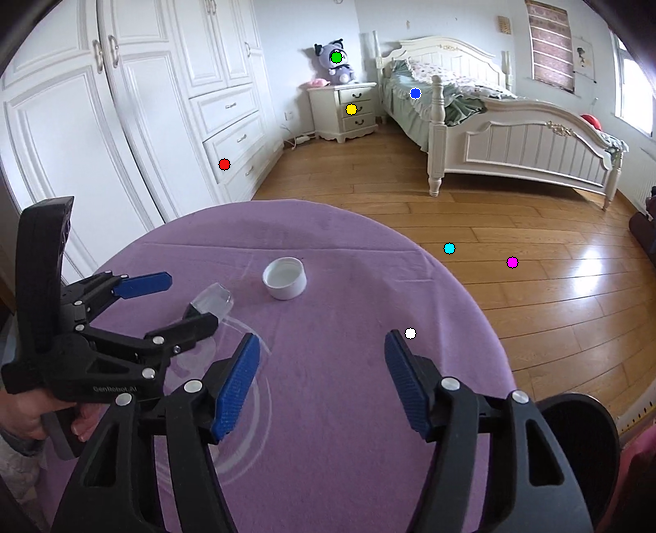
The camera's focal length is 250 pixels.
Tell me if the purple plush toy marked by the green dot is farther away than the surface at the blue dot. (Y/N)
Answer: Y.
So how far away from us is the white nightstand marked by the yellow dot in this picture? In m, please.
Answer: 2.080
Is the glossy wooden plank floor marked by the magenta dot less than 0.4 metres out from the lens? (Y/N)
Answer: N.
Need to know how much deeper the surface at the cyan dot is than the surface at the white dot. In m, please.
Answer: 0.823
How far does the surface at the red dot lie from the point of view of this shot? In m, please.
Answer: 1.187
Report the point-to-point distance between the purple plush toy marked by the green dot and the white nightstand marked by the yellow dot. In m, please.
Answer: 0.648
